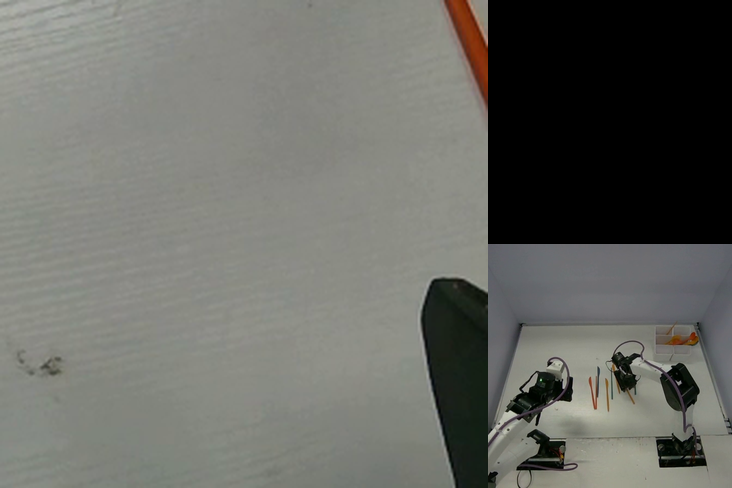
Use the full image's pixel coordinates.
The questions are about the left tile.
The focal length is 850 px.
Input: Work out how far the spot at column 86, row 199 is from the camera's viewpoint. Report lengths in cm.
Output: The range from the camera to the spot at column 86, row 199 is 29.2cm.
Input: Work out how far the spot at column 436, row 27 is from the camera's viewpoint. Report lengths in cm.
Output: The range from the camera to the spot at column 436, row 27 is 29.8cm.
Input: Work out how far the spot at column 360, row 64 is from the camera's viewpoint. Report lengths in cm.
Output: The range from the camera to the spot at column 360, row 64 is 29.7cm.
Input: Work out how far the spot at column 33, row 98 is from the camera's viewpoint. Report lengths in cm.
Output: The range from the camera to the spot at column 33, row 98 is 28.9cm.
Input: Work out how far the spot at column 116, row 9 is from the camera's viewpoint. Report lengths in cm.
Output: The range from the camera to the spot at column 116, row 9 is 28.9cm.
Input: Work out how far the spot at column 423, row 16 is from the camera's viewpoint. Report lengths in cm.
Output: The range from the camera to the spot at column 423, row 16 is 29.8cm.
